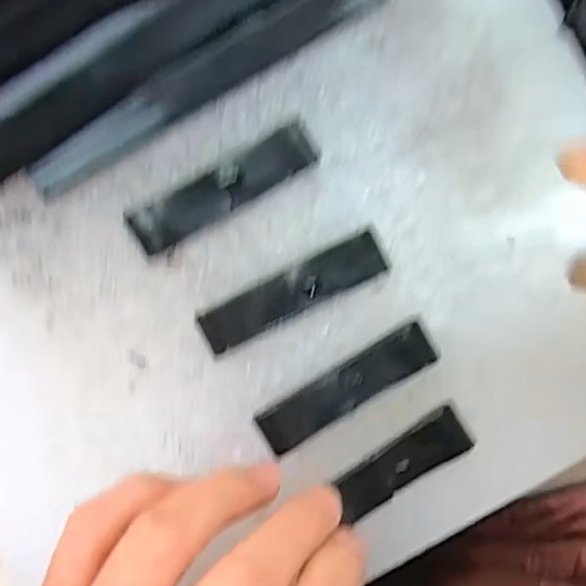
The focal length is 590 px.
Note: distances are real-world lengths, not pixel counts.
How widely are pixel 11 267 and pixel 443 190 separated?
0.485 ft

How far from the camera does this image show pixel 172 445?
7.72 inches

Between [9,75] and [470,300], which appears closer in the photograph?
[9,75]

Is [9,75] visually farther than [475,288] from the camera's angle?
No

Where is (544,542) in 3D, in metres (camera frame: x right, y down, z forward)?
(0.141, 0.140, 0.331)

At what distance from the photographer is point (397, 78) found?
207mm

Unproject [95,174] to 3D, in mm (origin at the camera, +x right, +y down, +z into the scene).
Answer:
(-65, -39, 194)

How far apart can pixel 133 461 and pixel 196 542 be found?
2.29 inches

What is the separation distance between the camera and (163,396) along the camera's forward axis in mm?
196

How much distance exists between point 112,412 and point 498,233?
147mm

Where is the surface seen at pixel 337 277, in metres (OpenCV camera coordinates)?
(0.015, -0.005, 0.200)

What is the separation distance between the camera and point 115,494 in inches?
6.33

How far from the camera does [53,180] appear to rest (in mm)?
192

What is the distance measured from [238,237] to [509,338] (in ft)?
0.337

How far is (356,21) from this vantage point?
8.06 inches

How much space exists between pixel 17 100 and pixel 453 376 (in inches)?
6.68

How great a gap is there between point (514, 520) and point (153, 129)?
0.285 m

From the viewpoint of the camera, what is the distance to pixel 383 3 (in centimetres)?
20.6

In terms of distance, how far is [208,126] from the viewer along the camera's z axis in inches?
7.88

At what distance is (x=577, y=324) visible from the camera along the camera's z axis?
0.215 metres
